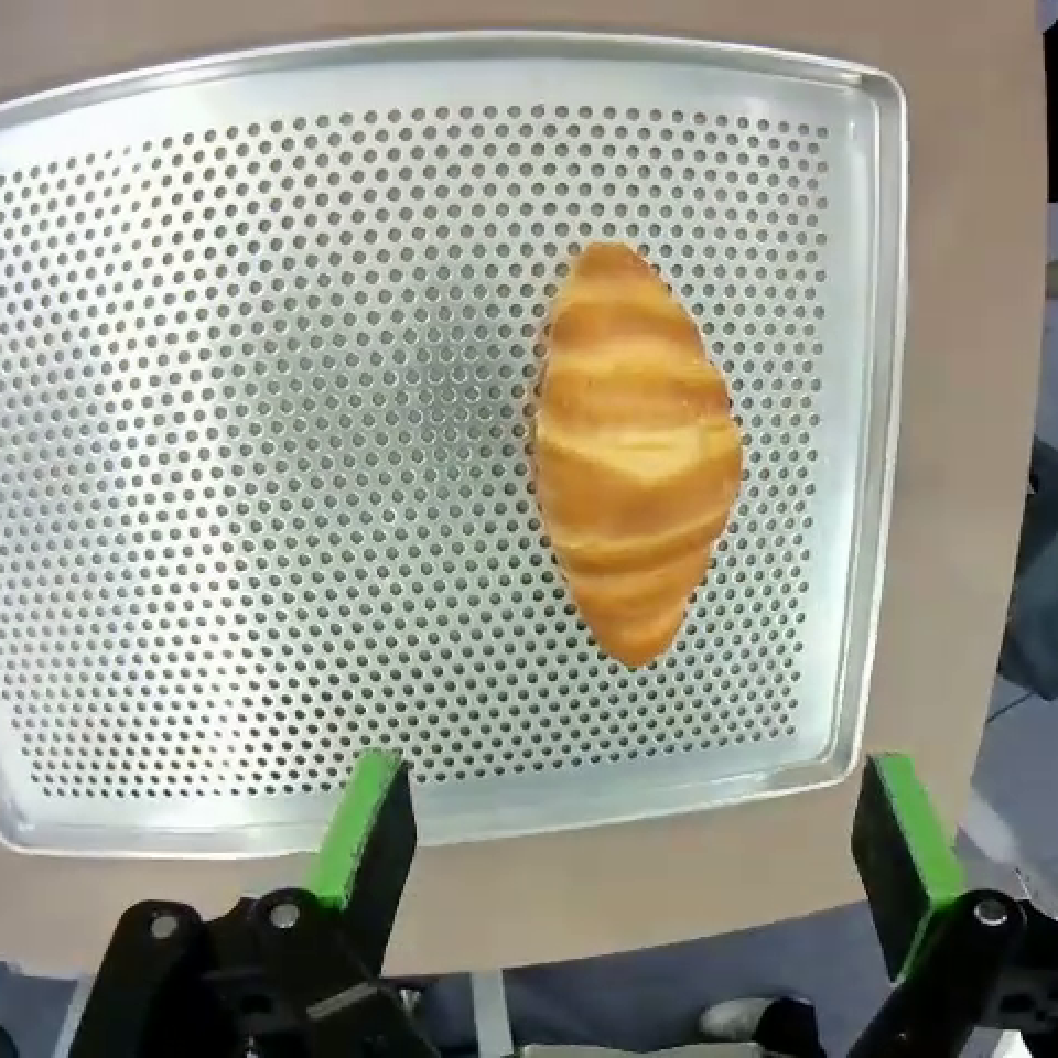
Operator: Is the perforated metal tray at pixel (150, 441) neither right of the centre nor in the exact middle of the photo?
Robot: yes
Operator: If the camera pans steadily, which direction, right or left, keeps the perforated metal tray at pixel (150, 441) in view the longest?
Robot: left
